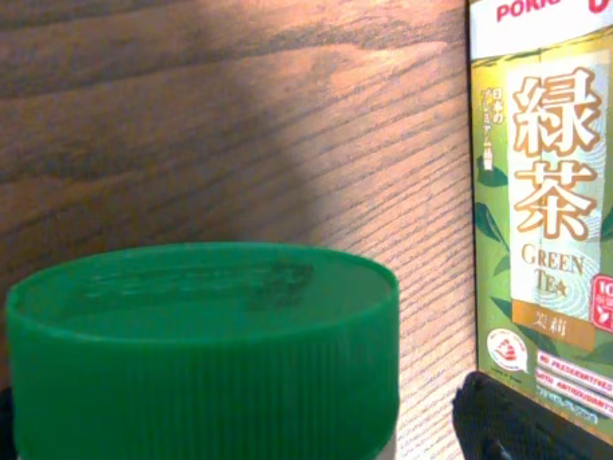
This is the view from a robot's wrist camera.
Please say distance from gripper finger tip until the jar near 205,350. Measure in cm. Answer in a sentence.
The separation between the fingertips and the jar near 205,350 measures 4.5 centimetres.
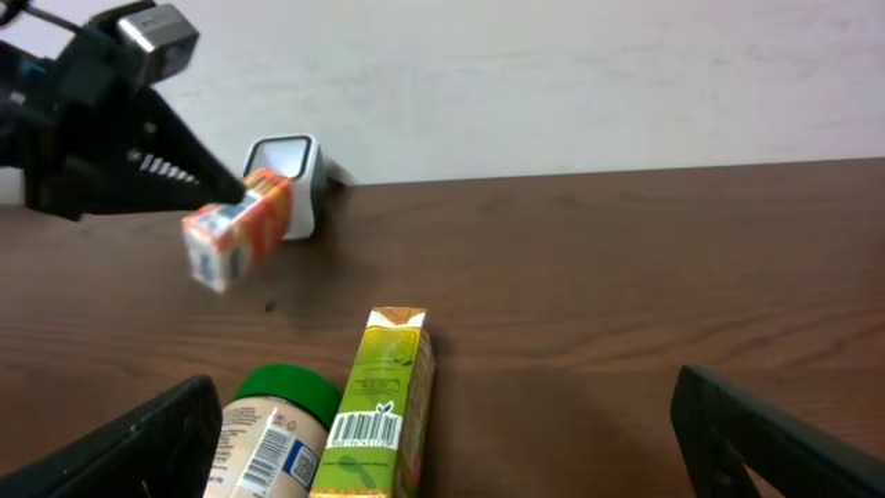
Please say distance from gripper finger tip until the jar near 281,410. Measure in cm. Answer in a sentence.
The separation between the fingertips and the jar near 281,410 measures 15.8 centimetres.
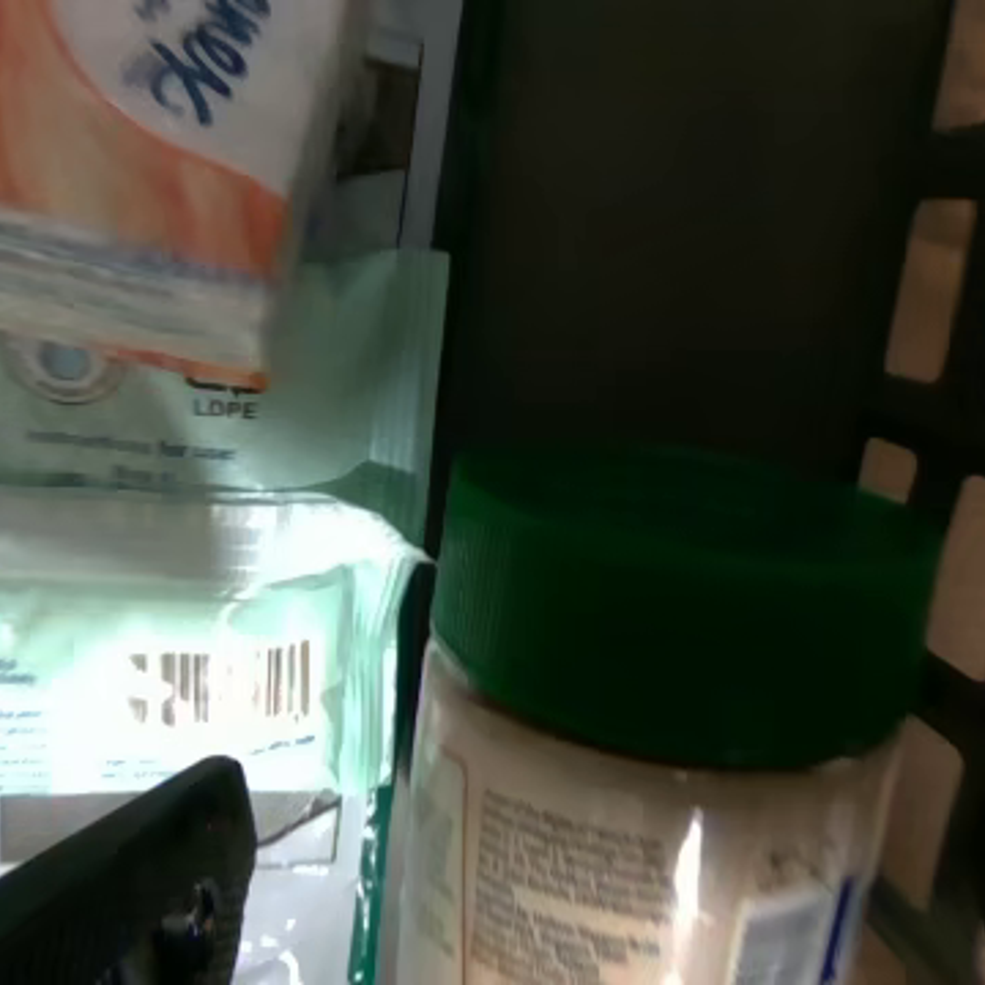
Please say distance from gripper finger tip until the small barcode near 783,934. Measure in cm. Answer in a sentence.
The separation between the fingertips and the small barcode near 783,934 measures 3.0 centimetres.
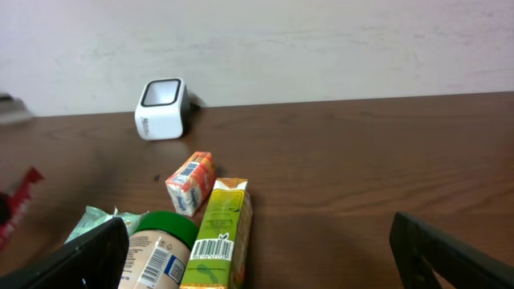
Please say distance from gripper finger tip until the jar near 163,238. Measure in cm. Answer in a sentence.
The separation between the fingertips and the jar near 163,238 measures 15.8 centimetres.
